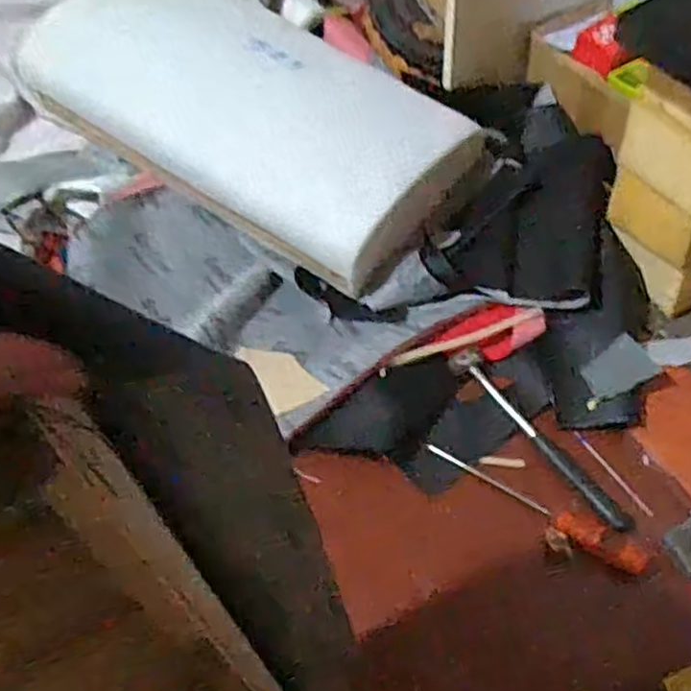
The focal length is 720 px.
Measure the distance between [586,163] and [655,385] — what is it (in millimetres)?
326

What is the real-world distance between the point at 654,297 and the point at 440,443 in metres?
0.325

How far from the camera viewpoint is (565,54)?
954mm

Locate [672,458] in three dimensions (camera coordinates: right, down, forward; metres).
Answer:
(0.354, 0.122, 0.737)

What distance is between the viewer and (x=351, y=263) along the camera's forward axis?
2.860 ft

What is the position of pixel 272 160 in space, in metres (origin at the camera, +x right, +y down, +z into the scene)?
(-0.083, -0.220, 0.924)

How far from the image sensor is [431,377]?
811 millimetres

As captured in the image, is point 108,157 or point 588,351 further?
point 108,157

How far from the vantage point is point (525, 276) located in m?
0.852

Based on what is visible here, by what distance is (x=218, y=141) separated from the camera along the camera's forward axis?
3.058 feet

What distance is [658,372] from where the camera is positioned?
31.25 inches

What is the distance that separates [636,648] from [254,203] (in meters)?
0.652

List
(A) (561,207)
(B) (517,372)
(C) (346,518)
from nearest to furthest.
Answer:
(C) (346,518), (B) (517,372), (A) (561,207)

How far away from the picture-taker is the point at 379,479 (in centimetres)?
75.6

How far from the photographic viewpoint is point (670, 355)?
0.824 metres

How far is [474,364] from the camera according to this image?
81.2 centimetres

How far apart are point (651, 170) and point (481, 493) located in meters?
0.395

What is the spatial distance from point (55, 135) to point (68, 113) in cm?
8.6

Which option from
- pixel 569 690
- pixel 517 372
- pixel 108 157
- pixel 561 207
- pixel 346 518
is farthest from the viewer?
pixel 108 157

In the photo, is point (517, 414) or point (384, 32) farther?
point (384, 32)

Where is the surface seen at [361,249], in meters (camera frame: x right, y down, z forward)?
(0.023, -0.109, 0.865)

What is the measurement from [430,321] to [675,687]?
0.461 m

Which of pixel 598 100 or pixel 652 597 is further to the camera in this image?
pixel 598 100
